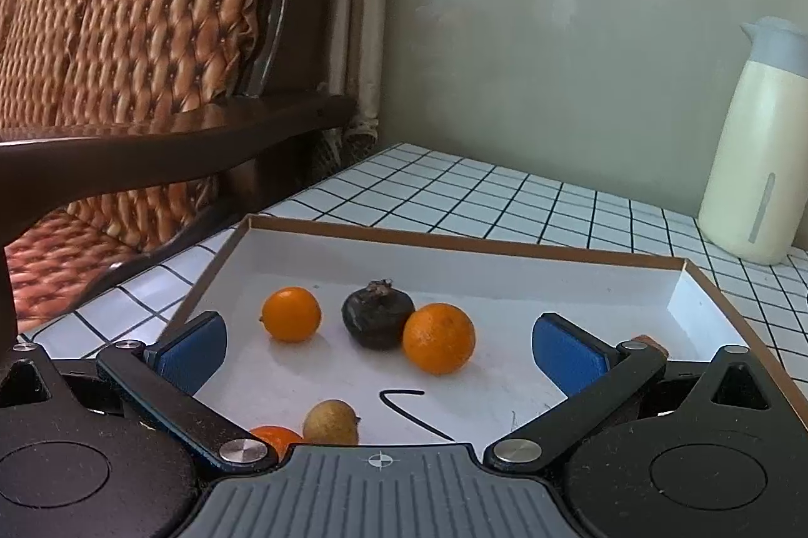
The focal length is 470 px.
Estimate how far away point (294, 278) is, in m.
0.317
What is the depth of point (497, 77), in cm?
62.7
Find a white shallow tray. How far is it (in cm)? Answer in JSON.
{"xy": [615, 295], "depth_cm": 31.2}
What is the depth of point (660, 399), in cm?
8.0
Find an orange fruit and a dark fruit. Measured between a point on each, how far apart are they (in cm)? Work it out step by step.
Orange fruit: pixel (438, 334), depth ~ 23.6 cm
Dark fruit: pixel (375, 312), depth ~ 26.0 cm
Difference across the image ~ 3.4 cm
Depth difference = 26.0 - 23.6 = 2.4 cm
Straight-line distance = sqrt(difference across the image**2 + depth difference**2) = sqrt(3.4**2 + 2.4**2) = 4.2 cm
